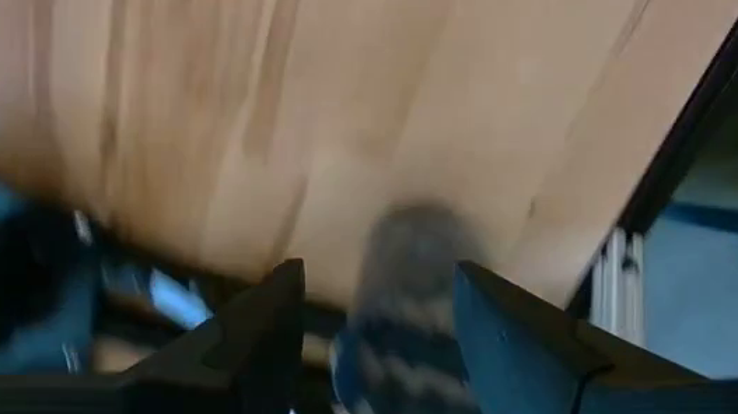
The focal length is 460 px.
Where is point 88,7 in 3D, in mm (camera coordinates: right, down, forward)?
(-156, -111, 240)

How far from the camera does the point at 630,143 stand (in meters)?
0.27

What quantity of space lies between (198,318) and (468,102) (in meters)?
0.21

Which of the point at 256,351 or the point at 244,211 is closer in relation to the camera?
the point at 256,351

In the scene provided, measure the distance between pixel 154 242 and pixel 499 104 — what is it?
23.8 cm

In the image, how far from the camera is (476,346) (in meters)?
0.09

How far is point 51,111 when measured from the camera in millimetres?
263

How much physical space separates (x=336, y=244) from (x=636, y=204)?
18.6cm

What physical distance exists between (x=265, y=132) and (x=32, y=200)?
16.6 cm

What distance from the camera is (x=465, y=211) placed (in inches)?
11.40

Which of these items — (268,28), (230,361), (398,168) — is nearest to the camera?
(230,361)

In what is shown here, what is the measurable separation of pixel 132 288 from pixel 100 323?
51 millimetres

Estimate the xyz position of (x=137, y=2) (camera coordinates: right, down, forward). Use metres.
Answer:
(-0.127, -0.113, 0.239)

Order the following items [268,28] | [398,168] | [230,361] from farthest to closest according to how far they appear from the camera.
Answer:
[398,168], [268,28], [230,361]

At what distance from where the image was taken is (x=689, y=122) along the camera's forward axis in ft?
0.87

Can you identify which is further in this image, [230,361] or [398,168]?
[398,168]

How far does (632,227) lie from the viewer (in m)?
0.29

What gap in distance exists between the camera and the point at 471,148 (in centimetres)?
27.3

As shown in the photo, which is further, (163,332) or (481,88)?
(163,332)

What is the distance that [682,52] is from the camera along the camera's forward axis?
0.828 ft

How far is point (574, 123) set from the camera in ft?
0.88

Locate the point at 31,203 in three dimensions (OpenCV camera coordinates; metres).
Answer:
(-0.223, -0.002, 0.284)

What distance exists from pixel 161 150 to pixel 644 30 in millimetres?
283
